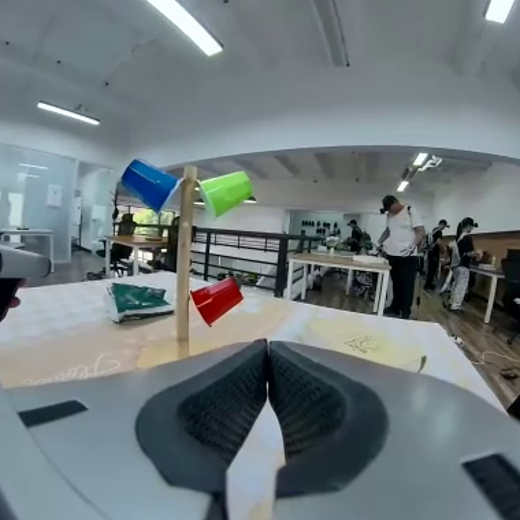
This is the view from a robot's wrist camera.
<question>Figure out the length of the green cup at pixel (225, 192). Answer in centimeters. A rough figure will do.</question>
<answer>I make the green cup at pixel (225, 192) about 8 centimeters.</answer>
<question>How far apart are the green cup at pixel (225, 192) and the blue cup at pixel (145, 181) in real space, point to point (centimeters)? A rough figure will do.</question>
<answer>12 centimeters</answer>
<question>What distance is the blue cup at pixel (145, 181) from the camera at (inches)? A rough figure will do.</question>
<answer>Estimated at 11 inches.</answer>
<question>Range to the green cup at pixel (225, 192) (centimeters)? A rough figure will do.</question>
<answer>Its depth is about 32 centimeters.</answer>
